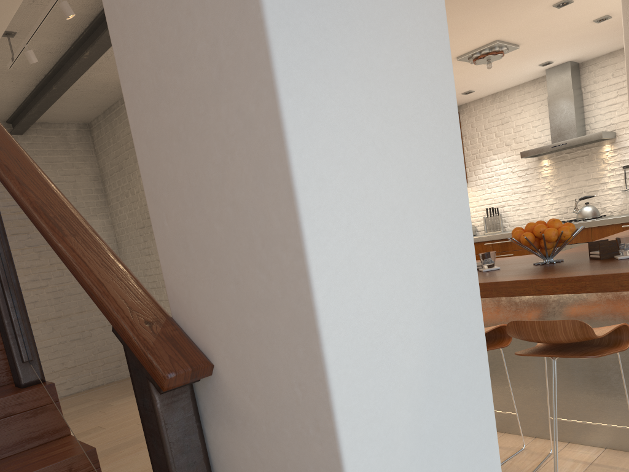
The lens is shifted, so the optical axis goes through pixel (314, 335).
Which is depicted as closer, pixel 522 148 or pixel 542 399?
pixel 542 399

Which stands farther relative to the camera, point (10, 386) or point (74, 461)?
point (10, 386)

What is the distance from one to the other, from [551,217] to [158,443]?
24.1ft

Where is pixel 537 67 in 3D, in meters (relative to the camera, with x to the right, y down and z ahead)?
(2.68, -3.22, 6.44)

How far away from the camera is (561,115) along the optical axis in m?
6.59

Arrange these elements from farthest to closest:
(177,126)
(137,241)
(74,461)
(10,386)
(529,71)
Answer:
(529,71), (137,241), (10,386), (74,461), (177,126)

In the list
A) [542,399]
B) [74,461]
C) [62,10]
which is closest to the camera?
[74,461]

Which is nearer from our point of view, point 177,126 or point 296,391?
point 296,391

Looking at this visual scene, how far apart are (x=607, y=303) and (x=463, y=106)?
6266mm

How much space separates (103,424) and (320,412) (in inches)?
31.9

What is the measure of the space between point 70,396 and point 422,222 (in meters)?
1.14

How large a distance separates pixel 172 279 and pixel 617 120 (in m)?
7.10

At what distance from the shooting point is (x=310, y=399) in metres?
0.84

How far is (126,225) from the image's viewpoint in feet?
20.3

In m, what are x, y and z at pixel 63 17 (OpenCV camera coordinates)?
(-1.74, -2.21, 3.71)

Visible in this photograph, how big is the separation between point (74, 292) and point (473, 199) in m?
7.59

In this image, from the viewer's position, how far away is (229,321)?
95 centimetres

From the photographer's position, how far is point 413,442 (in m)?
0.93

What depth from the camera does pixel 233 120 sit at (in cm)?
81

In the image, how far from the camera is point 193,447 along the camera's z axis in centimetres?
110

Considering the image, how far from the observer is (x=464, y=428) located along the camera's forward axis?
1043 millimetres

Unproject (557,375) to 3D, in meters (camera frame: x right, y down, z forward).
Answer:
(1.23, 0.20, 2.72)

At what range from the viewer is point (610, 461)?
2.50 m
